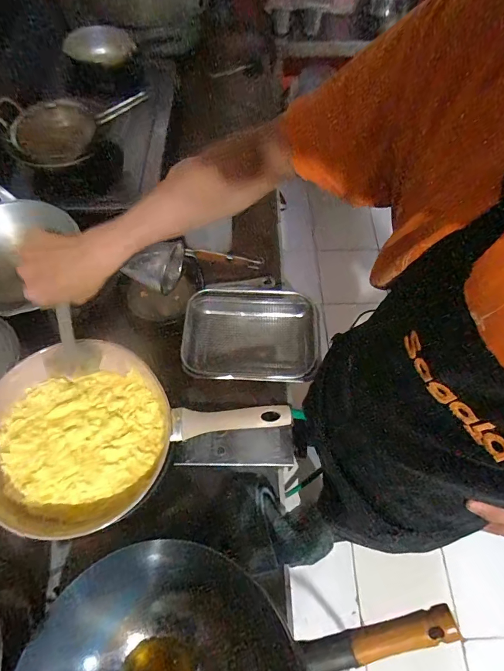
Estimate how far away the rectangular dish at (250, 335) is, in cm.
86.3
